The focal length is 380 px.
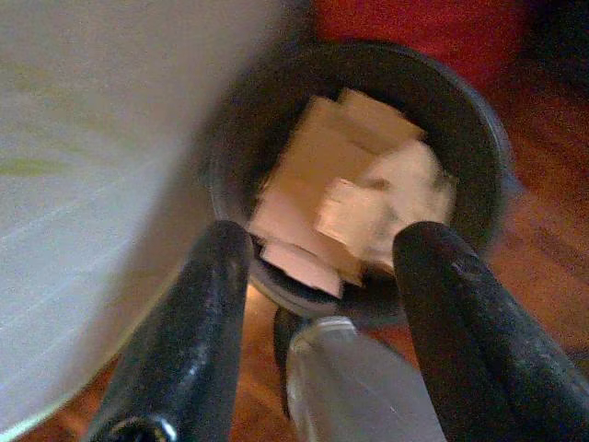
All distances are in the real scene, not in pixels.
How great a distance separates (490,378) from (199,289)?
0.05 meters

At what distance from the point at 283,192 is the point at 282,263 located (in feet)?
0.34

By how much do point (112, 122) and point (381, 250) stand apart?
33.7 cm

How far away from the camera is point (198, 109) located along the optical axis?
1.110 ft

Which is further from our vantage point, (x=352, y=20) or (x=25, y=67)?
(x=352, y=20)

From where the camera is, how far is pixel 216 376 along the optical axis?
0.06 m

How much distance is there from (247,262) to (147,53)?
0.22 m

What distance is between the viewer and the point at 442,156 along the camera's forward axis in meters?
0.44

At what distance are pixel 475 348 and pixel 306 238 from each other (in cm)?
42.0

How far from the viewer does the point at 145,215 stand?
38.2 cm

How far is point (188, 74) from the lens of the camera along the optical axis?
296 millimetres

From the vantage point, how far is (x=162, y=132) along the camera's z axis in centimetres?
31.6

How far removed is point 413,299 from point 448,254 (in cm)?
1.8

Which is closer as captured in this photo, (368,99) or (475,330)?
(475,330)

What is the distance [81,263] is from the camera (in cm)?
34.3

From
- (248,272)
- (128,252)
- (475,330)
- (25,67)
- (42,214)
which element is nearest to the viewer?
(475,330)

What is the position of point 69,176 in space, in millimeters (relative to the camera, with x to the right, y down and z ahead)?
(-157, -33, 258)

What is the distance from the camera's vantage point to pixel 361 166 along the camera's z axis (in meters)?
0.48

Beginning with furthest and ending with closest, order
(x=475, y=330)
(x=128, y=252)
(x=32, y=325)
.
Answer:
(x=128, y=252) > (x=32, y=325) > (x=475, y=330)

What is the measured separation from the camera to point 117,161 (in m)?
0.29

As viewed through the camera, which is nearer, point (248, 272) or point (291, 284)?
point (248, 272)

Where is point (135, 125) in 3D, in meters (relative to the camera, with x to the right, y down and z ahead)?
(-0.121, -0.075, 0.282)

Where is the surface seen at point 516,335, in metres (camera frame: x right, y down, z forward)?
(0.035, 0.018, 0.059)
